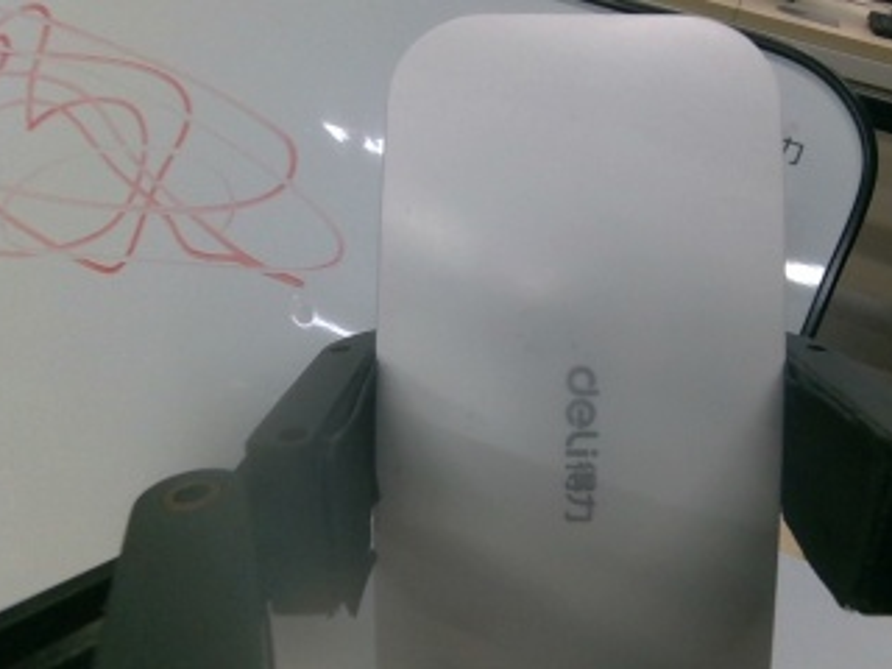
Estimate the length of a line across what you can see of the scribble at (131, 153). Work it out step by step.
Physical size ≈ 6.2 cm
Opposite edges: (124, 265), (139, 56)
Size in pixels = √((139 − 124)² + (265 − 56)²) = 210 px
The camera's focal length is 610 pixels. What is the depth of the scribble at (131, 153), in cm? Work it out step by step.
Distance = focal length × physical size ÷ size in pixels = 610 × 6.2 ÷ 210 = 18.0 cm
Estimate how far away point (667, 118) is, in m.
0.087
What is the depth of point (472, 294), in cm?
8.6
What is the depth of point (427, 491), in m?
0.087
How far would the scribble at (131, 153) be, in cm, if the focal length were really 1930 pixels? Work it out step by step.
Distance = focal length × physical size ÷ size in pixels = 1930 × 6.2 ÷ 210 = 57.0 cm
